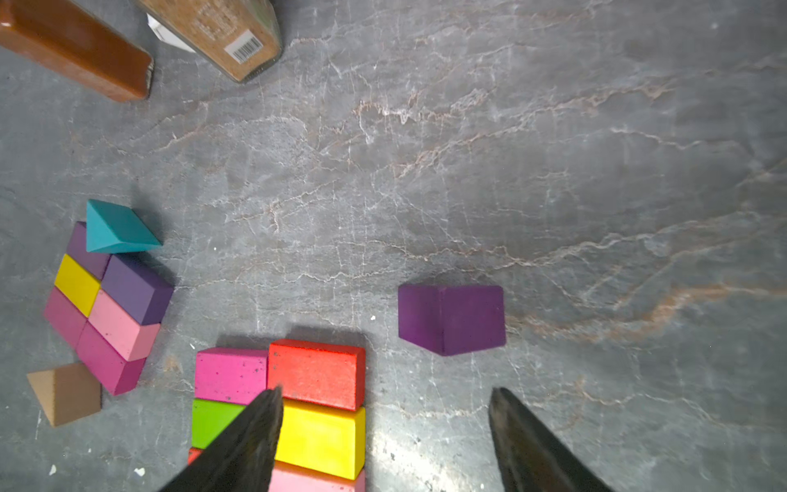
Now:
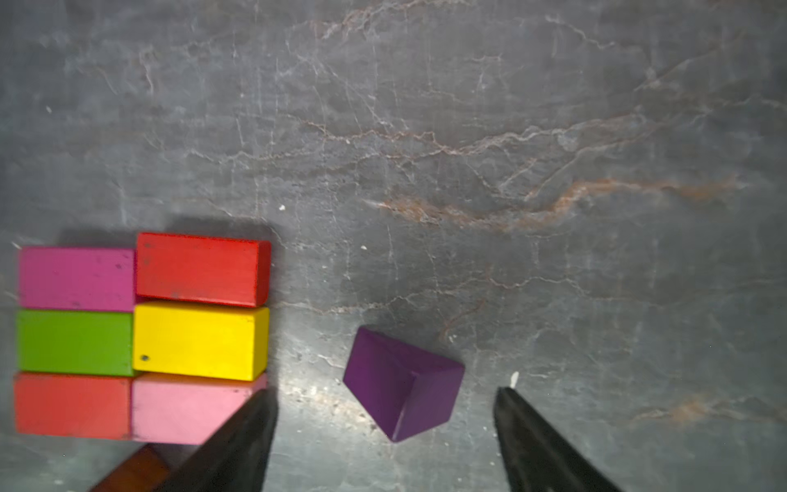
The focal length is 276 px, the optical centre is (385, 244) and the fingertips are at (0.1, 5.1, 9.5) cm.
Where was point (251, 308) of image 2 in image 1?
[352, 412]
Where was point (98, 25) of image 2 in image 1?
[245, 189]
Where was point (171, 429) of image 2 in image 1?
out of view
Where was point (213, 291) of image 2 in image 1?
[323, 394]
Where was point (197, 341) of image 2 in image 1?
[311, 438]
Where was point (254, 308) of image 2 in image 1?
[354, 412]
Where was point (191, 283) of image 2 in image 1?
[306, 387]
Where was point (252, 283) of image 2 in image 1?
[352, 389]
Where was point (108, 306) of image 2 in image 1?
[249, 402]
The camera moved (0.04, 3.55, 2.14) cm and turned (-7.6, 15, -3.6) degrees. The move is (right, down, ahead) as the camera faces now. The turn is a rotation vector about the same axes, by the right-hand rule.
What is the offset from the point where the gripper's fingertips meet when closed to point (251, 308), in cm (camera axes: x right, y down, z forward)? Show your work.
Match in image 1: (352, 412)
Lens distortion: small, but non-square pixels can throw off triangulation
Depth by eye ~ 13.7 cm
Right of the camera ~ -6.7 cm
Down from the camera ~ 3.0 cm
Offset = (right, down, depth) - fingertips = (-6.7, 3.0, 13.7) - (0.1, 5.1, 9.5) = (-6.8, -2.1, 4.2) cm
Between the fingers? no
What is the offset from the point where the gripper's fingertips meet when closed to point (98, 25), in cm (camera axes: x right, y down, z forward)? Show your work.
Match in image 1: (245, 189)
Lens distortion: small, but non-square pixels can throw off triangulation
Depth by eye ~ 14.5 cm
Right of the camera ~ -15.2 cm
Down from the camera ~ -10.8 cm
Offset = (right, down, depth) - fingertips = (-15.2, -10.8, 14.5) - (0.1, 5.1, 9.5) = (-15.3, -15.9, 5.0) cm
Between the fingers? no
